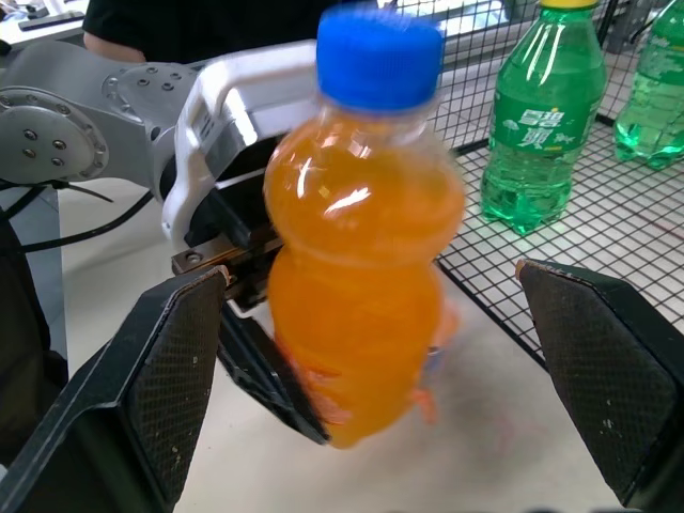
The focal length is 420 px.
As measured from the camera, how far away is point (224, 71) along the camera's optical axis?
109 millimetres

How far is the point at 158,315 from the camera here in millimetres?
70

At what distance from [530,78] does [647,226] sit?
150 millimetres

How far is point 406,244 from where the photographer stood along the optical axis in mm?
96

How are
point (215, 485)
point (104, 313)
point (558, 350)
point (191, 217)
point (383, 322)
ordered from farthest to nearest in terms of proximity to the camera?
1. point (104, 313)
2. point (215, 485)
3. point (191, 217)
4. point (383, 322)
5. point (558, 350)

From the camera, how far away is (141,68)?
20.3 cm

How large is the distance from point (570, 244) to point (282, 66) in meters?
0.26

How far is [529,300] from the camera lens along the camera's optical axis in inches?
3.81

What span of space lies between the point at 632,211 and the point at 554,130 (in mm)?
122

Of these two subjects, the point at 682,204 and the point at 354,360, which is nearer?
the point at 354,360

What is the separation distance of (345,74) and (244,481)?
179 millimetres

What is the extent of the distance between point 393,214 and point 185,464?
0.205 feet

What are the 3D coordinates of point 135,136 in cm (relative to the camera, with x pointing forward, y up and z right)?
(19.4, 5.5, -9.3)

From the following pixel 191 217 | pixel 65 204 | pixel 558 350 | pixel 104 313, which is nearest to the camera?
pixel 558 350

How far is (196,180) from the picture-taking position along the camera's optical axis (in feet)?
0.46

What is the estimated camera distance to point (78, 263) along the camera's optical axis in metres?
0.31

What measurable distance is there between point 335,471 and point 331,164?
155 millimetres

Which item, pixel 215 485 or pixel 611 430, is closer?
pixel 611 430

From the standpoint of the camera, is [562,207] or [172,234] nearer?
[172,234]

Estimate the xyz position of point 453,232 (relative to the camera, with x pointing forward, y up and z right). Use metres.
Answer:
(0.106, 0.006, 0.029)

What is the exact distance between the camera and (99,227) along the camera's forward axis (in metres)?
0.34

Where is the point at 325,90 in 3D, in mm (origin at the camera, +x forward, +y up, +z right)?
(85, 33, -2)

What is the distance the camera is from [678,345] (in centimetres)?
6.2
